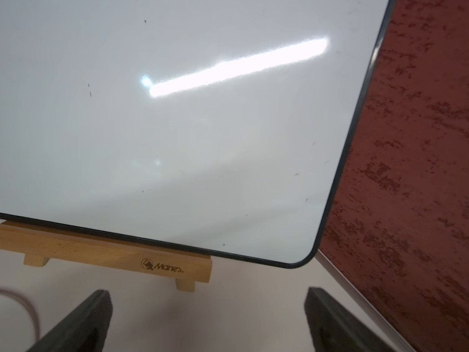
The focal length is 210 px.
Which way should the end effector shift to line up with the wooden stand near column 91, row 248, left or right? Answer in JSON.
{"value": "left"}
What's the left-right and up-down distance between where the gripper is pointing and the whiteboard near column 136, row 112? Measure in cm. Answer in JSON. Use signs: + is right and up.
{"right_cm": -5.7, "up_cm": 6.0}
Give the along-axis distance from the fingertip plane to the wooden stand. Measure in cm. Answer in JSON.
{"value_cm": 7.2}
